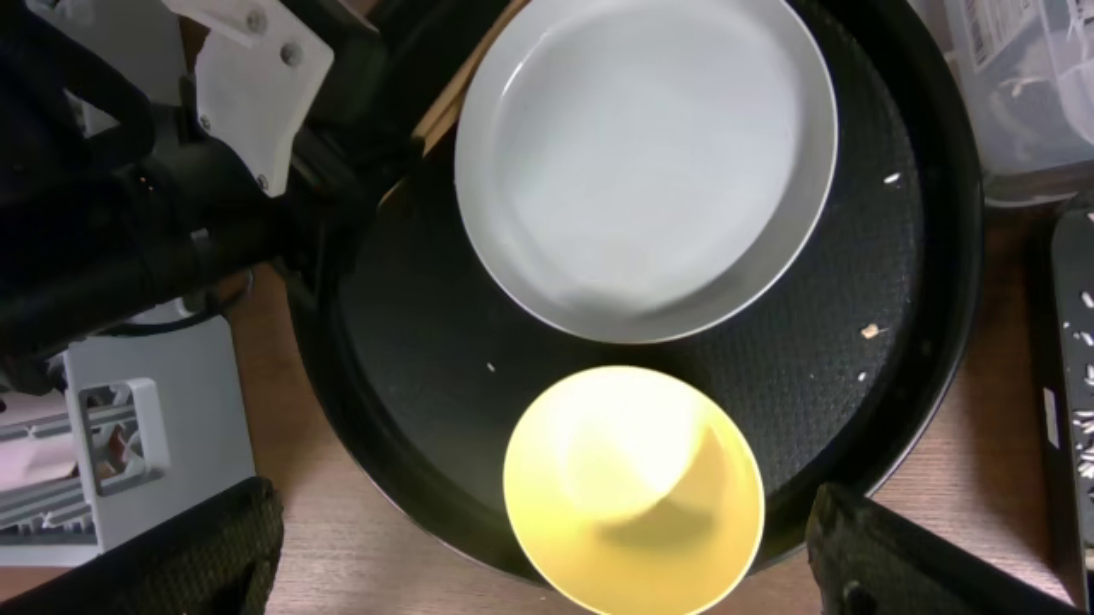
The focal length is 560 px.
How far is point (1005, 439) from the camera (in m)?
0.25
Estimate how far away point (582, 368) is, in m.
0.31
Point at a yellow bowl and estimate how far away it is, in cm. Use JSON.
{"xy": [633, 472], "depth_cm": 29.1}
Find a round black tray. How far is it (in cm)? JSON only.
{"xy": [431, 359], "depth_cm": 34.0}
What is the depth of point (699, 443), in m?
0.28
